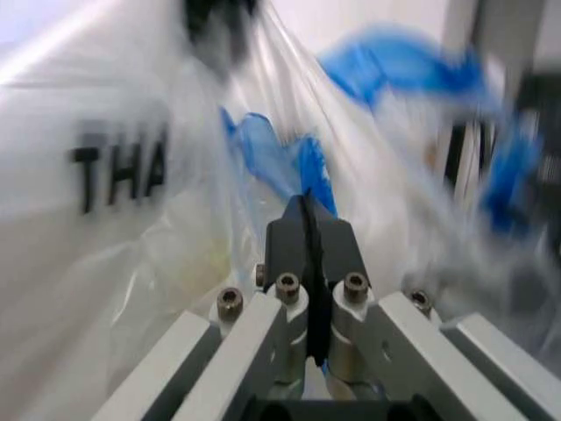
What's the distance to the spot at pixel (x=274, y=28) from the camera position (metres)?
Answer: 0.262 metres
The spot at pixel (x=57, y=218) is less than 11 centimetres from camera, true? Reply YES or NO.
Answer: NO
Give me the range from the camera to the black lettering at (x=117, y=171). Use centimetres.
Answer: 17.7 centimetres
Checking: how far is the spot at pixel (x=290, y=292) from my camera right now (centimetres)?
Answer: 8.7 centimetres
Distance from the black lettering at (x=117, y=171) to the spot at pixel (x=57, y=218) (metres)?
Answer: 0.039 metres
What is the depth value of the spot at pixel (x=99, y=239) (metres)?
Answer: 0.174 metres
